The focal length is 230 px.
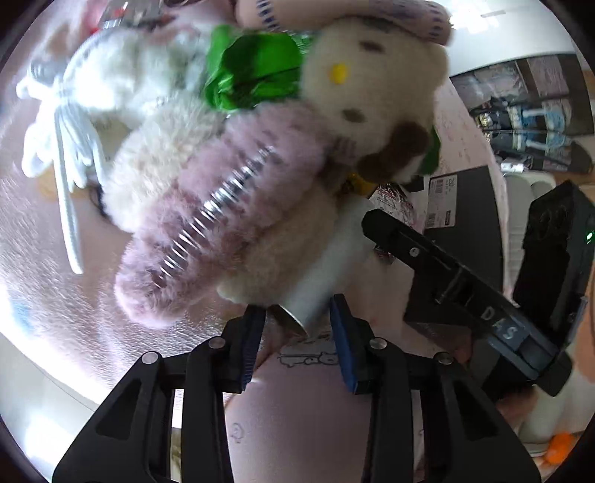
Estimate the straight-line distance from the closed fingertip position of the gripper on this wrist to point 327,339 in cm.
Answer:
3.8

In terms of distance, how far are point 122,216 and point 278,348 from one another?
0.11m

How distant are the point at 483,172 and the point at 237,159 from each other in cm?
33.9

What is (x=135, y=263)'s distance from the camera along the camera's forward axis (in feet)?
0.23

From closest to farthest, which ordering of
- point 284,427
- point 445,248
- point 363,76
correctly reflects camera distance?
point 363,76
point 284,427
point 445,248

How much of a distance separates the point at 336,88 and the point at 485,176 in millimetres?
305

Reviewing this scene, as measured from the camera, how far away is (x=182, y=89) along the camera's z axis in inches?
2.56

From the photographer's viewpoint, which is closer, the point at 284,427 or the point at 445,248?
the point at 284,427

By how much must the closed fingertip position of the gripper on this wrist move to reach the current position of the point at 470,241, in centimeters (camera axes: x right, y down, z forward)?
(20.7, -3.8, 8.4)

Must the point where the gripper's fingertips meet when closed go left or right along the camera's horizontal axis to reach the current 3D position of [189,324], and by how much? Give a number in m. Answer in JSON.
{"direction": "left", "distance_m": 0.050}

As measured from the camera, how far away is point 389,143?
7.3 cm

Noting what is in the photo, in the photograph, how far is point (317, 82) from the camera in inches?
2.53

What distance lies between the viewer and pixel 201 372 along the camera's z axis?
2.38 inches

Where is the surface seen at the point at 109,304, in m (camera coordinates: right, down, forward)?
(-0.080, 0.026, 0.071)

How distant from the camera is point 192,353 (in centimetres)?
6.8

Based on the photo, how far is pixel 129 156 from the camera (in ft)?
0.21

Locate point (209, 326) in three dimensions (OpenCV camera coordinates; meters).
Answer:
(-0.042, 0.040, 0.101)

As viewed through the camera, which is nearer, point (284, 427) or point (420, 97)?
point (420, 97)

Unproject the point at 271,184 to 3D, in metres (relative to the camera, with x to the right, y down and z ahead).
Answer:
(-0.008, -0.020, 0.075)

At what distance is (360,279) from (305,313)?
3.00 inches

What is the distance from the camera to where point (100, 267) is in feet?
0.23

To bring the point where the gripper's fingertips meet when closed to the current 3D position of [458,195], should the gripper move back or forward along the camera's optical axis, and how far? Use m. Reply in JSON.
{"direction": "forward", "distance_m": 0.123}

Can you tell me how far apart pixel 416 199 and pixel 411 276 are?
9.1 cm

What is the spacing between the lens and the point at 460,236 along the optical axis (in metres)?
0.23

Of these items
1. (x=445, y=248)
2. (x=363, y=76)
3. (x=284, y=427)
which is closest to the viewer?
(x=363, y=76)
